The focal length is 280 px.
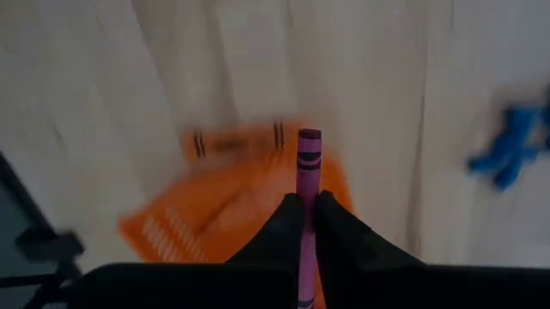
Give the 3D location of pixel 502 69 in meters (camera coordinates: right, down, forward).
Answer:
(0.152, -0.059, 0.187)

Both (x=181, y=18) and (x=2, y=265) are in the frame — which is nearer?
(x=181, y=18)

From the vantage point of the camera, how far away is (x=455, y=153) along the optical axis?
21.6cm

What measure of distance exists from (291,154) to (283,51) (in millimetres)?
74

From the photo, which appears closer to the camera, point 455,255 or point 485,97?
point 485,97

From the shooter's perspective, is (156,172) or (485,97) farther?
(156,172)

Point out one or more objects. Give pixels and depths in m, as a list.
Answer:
- purple crayon (308,180): 0.098 m

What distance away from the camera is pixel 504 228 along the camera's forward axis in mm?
248

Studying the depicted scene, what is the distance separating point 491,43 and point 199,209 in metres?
0.25

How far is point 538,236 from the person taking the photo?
0.822 feet

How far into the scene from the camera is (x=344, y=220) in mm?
80

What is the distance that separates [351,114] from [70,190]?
0.803 feet

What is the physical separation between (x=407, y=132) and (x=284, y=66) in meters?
0.10

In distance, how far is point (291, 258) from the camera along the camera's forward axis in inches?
2.39

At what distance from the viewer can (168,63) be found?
0.19m

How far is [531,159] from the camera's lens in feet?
0.69

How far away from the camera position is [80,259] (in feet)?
0.92

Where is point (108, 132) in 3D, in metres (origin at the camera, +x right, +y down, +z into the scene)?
(-0.131, -0.018, 0.216)
